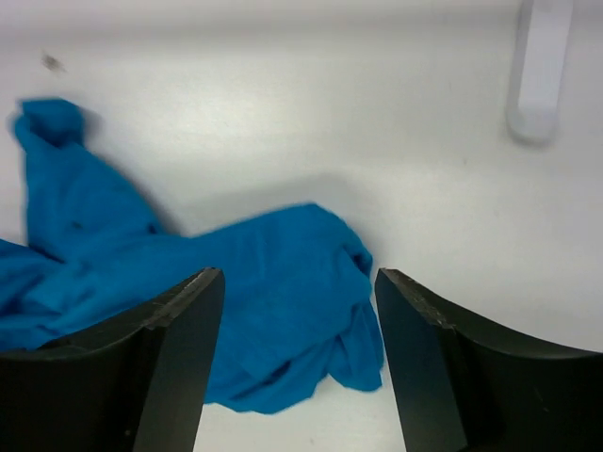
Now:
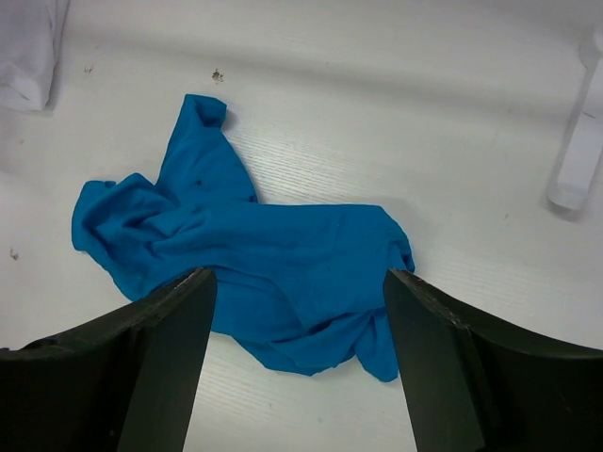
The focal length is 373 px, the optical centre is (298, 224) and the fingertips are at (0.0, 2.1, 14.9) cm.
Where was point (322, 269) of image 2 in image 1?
[261, 307]
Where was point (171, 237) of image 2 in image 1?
[63, 315]
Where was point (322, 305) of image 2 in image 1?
[273, 352]
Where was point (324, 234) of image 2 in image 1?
[251, 257]
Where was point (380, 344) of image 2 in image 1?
[353, 359]
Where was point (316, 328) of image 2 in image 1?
[273, 375]
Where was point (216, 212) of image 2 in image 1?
[107, 269]
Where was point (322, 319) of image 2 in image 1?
[278, 365]
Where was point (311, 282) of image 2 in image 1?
[252, 327]
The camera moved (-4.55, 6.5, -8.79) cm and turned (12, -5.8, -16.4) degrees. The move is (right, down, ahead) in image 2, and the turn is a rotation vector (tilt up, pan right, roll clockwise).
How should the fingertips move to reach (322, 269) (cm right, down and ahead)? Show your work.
Same point in image 1: (261, 307)
Lens distortion: small
With the camera's turn undone = (261, 307) rotated by (-12, 5.8, 16.4) degrees = (262, 383)
Parallax in y = 383 - 269 = 114 px
Pixels from centre = 383 - 224 = 159 px
Depth = (focal length * move down - pixels from centre * move ahead) / parallax = (373 * 6.5 - 159 * (-8.79)) / 114 = (2424.5 - (-1397.61)) / 114 = 3822.11 / 114 = 33.5 cm
Right of the camera = (x - centre x) * depth / focal length = (322 - 298) * 33.5 / 373 = 2.2 cm
Down from the camera = (y - centre y) * depth / focal length = (269 - 224) * 33.5 / 373 = 4.0 cm
Offset = (right, down, depth) - fingertips = (2.2, 4.0, 33.5) - (0.0, 2.1, 14.9) = (2.2, 1.9, 18.6) cm
Between the fingers? no
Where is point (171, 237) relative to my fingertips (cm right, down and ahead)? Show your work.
Same point in image 1: (63, 315)
Lens distortion: small
With the camera's turn undone = (63, 315) rotated by (-12, 5.8, 16.4) degrees = (75, 327)
Parallax in x = 75 - 171 = -96 px
Pixels from centre = 75 - 298 = -223 px
Depth = (focal length * move right - pixels from centre * move ahead) / parallax = (373 * (-4.55) - (-223) * (-8.79)) / (-96) = (-1697.15 - 1960.17) / (-96) = -3657.32 / (-96) = 38.1 cm
Right of the camera = (x - centre x) * depth / focal length = (171 - 298) * 38.1 / 373 = -13.0 cm
Down from the camera = (y - centre y) * depth / focal length = (237 - 224) * 38.1 / 373 = 1.3 cm
Offset = (right, down, depth) - fingertips = (-13.0, 1.3, 38.1) - (0.0, 2.1, 14.9) = (-13.0, -0.8, 23.2) cm
Between the fingers? no
